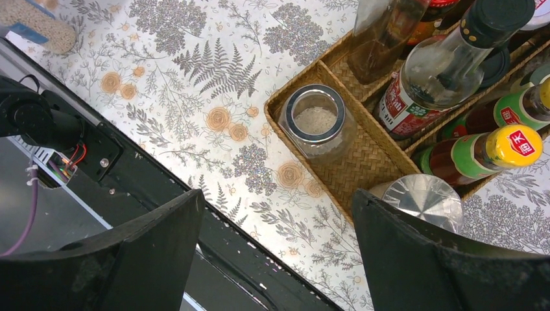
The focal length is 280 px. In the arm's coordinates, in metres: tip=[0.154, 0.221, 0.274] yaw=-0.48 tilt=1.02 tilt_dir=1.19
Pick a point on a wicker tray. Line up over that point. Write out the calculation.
Wicker tray: pixel (377, 162)
Spot straight below the gripper: (308, 196)
Gap right in the picture ≈ 0.099 m
Gap up in the picture ≈ 0.048 m
Picture right, in the arm's axes = (cos(yaw), sin(yaw)) = (cos(-0.48), sin(-0.48)) = (0.887, -0.462)
Picture up, in the arm's axes = (-sin(yaw), cos(yaw)) = (0.462, 0.887)
Move = gap right × picture right + gap up × picture up = 0.099 × (0.887, -0.462) + 0.048 × (0.462, 0.887) = (0.110, -0.003) m
New position = tip + move = (0.154, 0.221) + (0.110, -0.003) = (0.264, 0.218) m
Distance to move = √(0.110² + (-0.003)²) = 0.110 m
Already lined up (within 0.02 m)? 0.110 ≥ 0.02, so no
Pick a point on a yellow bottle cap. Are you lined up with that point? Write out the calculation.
Yellow bottle cap: pixel (514, 142)
Spot straight below the gripper: (308, 196)
Gap right in the picture ≈ 0.164 m
Gap up in the picture ≈ 0.037 m
Picture right, in the arm's axes = (cos(yaw), sin(yaw)) = (cos(-0.48), sin(-0.48)) = (0.887, -0.462)
Picture up, in the arm's axes = (-sin(yaw), cos(yaw)) = (0.462, 0.887)
Move = gap right × picture right + gap up × picture up = 0.164 × (0.887, -0.462) + 0.037 × (0.462, 0.887) = (0.163, -0.043) m
New position = tip + move = (0.154, 0.221) + (0.163, -0.043) = (0.317, 0.178) m
Distance to move = √(0.163² + (-0.043)²) = 0.169 m
Lined up (within 0.02 m)? 0.169 ≥ 0.02, so no
